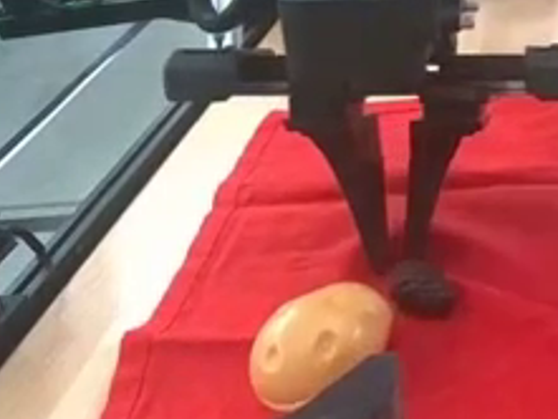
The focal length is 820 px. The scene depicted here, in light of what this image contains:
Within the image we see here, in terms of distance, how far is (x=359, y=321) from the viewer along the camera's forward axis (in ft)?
1.04

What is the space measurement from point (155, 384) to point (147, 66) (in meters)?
2.94

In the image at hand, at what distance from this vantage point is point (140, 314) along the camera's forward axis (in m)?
0.41

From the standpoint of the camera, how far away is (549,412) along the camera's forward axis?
27.3 cm

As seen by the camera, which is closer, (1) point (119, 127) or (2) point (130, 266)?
(2) point (130, 266)

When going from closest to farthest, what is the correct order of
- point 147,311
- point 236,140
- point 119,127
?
point 147,311 < point 236,140 < point 119,127

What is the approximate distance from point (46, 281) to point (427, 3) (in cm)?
26.8

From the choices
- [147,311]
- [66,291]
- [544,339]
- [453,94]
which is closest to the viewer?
[544,339]

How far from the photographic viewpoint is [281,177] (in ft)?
1.56

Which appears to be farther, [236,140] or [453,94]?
[236,140]

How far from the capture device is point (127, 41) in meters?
3.50

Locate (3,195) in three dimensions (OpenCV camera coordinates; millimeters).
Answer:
(-769, -33, 2621)

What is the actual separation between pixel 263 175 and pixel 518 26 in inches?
8.73

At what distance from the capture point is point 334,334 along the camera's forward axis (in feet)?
1.04

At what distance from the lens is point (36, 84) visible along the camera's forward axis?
3.35 m

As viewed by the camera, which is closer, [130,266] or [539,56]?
[539,56]

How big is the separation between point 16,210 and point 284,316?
2.29 metres

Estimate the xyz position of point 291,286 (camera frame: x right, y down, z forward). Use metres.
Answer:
(0.007, 0.036, 0.388)

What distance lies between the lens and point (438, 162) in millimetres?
341

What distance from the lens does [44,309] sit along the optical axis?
1.458ft

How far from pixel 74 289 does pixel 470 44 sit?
30.4cm

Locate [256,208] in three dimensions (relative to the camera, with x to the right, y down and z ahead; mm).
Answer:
(-10, 0, 458)

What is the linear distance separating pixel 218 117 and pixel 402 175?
0.18 meters
